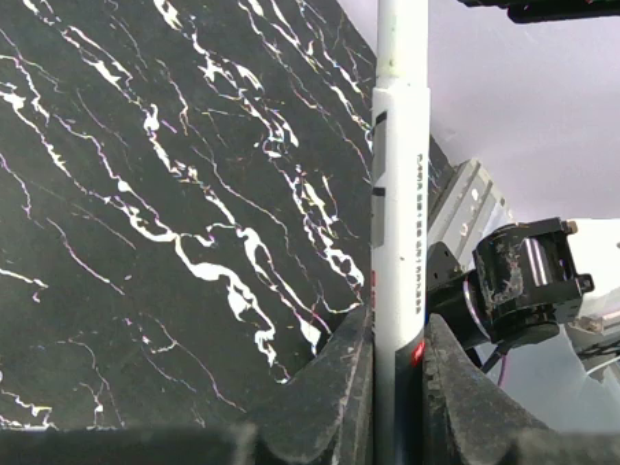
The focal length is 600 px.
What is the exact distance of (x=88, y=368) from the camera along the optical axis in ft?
1.02

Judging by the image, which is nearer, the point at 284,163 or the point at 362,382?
the point at 362,382

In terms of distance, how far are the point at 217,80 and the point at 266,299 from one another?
17.4 cm

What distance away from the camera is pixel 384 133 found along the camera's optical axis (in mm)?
100

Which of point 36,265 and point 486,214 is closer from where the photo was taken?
point 36,265

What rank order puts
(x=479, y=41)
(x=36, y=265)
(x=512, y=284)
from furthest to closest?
1. (x=479, y=41)
2. (x=512, y=284)
3. (x=36, y=265)

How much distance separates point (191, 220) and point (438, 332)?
0.956 feet

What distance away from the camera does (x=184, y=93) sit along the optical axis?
435 mm

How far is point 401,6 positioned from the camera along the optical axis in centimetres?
9.4

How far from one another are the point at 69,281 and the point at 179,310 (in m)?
0.06

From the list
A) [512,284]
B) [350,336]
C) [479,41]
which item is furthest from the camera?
[479,41]

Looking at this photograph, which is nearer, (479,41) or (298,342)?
(298,342)

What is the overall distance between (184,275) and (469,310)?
0.718 ft

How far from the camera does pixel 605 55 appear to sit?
597 millimetres

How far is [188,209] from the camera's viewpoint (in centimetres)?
39.6

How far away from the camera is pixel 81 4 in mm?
406

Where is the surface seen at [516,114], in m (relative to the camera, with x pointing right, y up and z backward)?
(0.243, 0.139, -0.673)

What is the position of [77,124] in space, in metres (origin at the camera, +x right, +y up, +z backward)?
(-0.131, 0.062, -0.367)

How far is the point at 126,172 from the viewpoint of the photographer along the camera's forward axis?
1.230ft

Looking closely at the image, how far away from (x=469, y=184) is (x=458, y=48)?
0.16m

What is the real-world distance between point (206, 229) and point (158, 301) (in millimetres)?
64

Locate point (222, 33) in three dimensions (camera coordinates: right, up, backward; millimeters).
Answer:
(-66, 157, -492)

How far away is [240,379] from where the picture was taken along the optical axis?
36.7 cm
